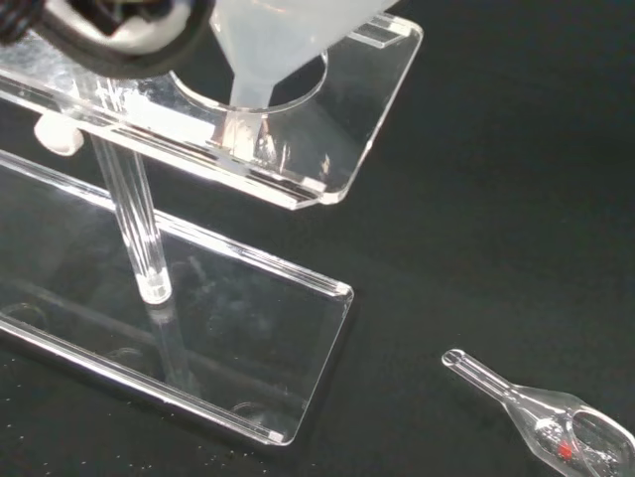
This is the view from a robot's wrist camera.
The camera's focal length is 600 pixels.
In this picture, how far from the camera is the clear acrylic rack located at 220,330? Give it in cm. 32.8 centimeters.
